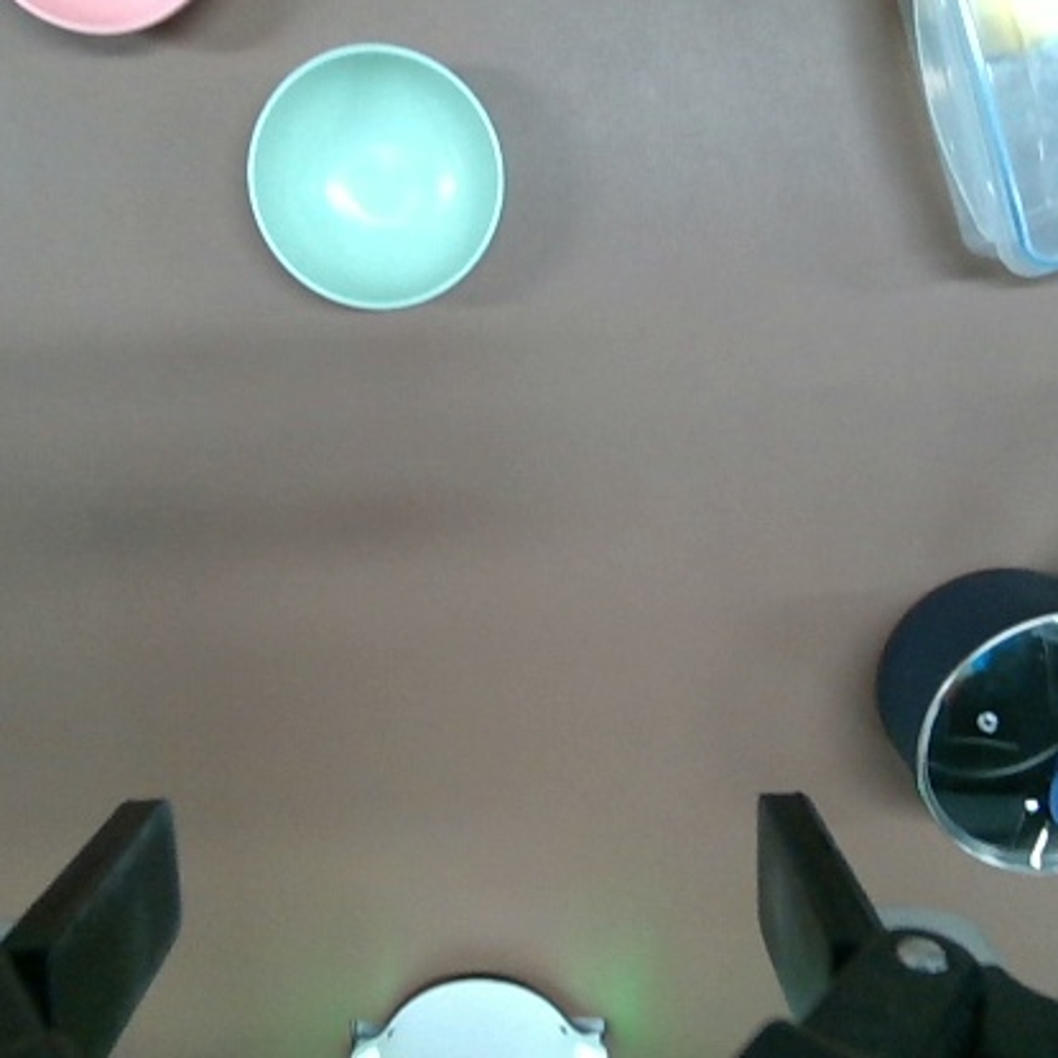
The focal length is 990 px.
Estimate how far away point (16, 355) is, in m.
0.597
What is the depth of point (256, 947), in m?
0.710
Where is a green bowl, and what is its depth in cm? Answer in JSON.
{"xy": [373, 159], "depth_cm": 56.0}
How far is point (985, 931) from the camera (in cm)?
71.1
